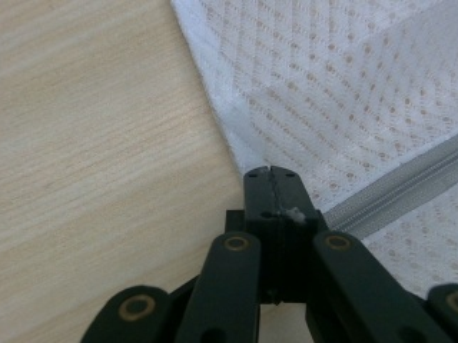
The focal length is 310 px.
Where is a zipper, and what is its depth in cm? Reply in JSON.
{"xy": [412, 185], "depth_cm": 12.1}
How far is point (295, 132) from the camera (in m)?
0.118
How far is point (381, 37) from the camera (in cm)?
12.4
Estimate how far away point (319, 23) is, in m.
0.123
